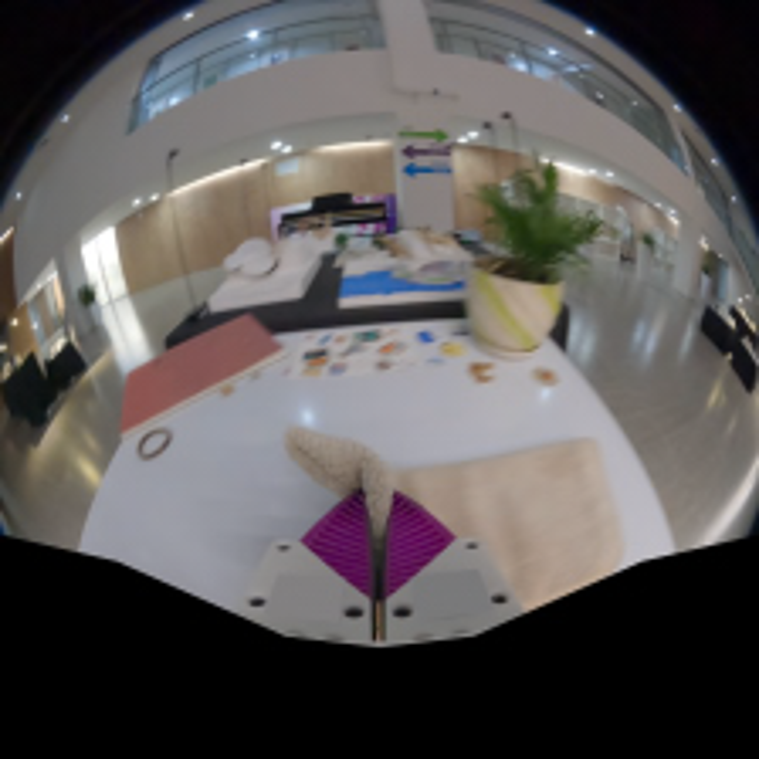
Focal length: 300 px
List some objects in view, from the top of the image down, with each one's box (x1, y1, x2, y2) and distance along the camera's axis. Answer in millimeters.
potted green plant: [468, 156, 607, 356], 392 mm
red book: [122, 315, 285, 437], 569 mm
beige cloth: [285, 427, 623, 610], 225 mm

